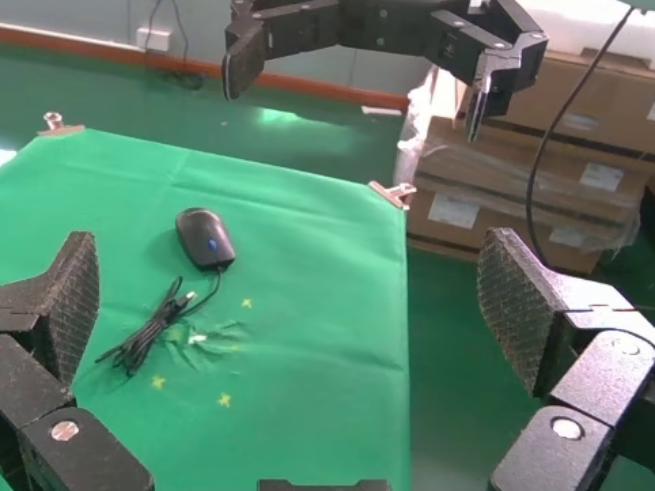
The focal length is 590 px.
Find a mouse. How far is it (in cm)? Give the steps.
Pixel: (205, 237)
Endpoints: (183, 247), (227, 229)
Apparent size = sqrt((227 - 183)^2 + (247 - 229)^2) = 48 px
Real size: about 5.7 cm
Depth = focal length * real size / apparent size = 590 * 5.7 / 48 = 70.1 cm
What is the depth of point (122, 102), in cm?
269.4
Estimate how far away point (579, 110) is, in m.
1.515
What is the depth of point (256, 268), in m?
0.694
